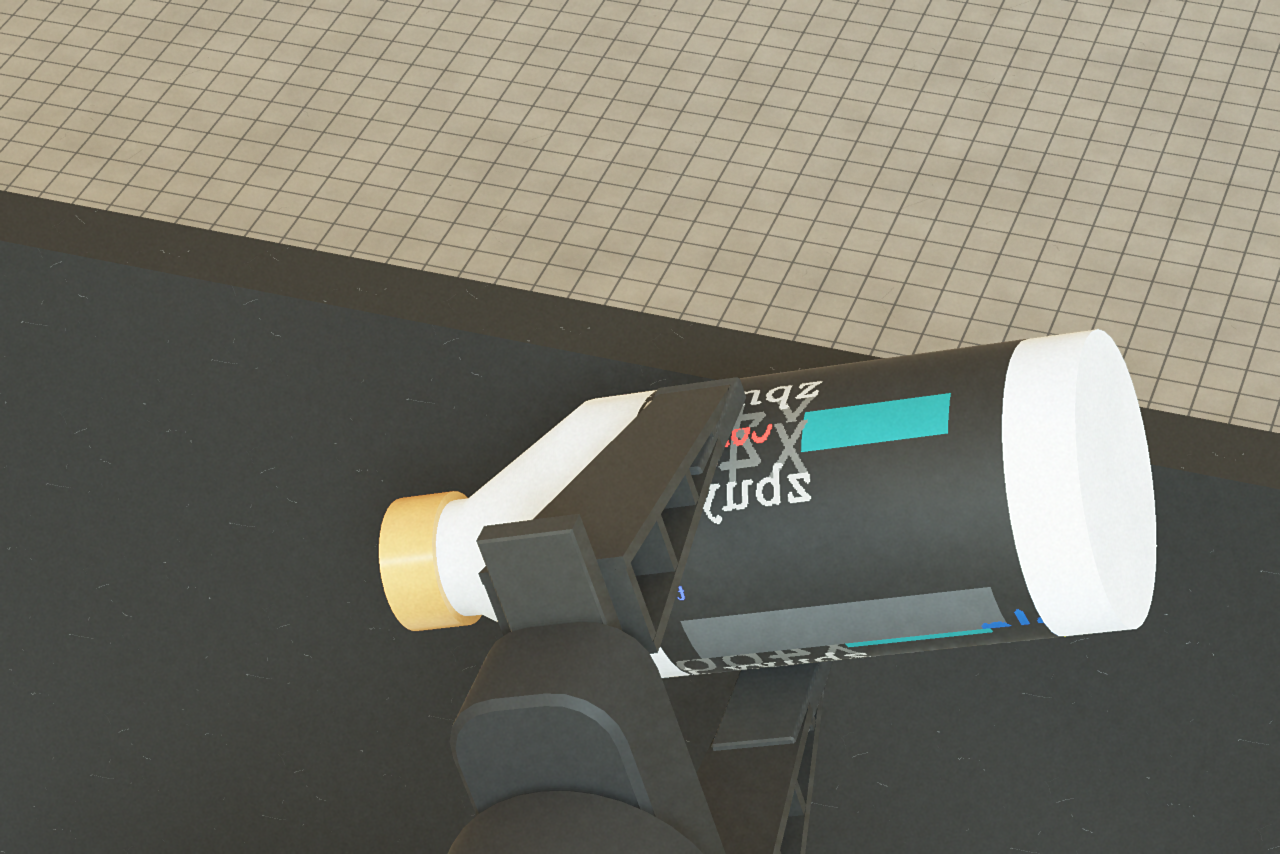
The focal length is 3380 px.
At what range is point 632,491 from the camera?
65.5cm

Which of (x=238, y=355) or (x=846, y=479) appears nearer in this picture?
(x=846, y=479)

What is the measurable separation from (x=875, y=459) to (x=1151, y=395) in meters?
1.878

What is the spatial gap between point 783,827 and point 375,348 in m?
0.182

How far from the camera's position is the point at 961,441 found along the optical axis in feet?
2.233

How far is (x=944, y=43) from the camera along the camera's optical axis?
2.935m

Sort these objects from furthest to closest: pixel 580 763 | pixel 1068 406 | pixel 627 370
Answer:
pixel 627 370, pixel 1068 406, pixel 580 763

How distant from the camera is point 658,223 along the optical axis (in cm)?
272.2

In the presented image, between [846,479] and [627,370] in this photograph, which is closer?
[846,479]

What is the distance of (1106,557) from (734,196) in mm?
2080

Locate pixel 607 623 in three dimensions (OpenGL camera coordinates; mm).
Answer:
(-6, -36, -624)

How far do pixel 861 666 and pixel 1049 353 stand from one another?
15.4 cm

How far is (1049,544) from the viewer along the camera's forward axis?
67.4 centimetres

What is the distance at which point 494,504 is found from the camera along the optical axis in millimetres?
732

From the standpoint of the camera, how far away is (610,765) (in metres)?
0.608

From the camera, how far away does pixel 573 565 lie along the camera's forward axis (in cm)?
61.8

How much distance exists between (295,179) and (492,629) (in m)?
1.958

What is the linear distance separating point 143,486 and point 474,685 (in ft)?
0.872

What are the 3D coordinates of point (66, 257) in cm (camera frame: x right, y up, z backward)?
(-14.0, 4.1, -82.6)

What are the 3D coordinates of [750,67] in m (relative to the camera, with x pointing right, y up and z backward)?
(0.095, 0.309, -2.908)

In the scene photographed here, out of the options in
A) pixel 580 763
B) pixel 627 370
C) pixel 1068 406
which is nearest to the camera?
pixel 580 763

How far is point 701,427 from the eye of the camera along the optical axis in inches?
26.86

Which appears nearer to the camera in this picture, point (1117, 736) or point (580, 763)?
point (580, 763)
